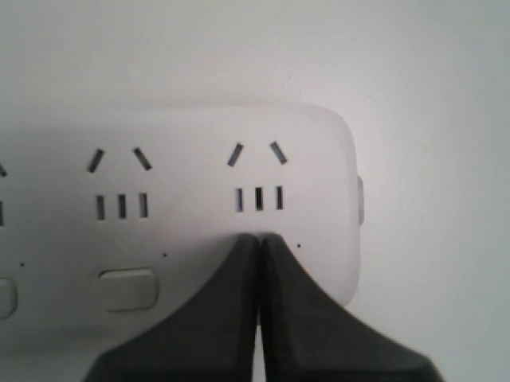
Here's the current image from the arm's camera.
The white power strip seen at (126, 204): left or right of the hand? Left
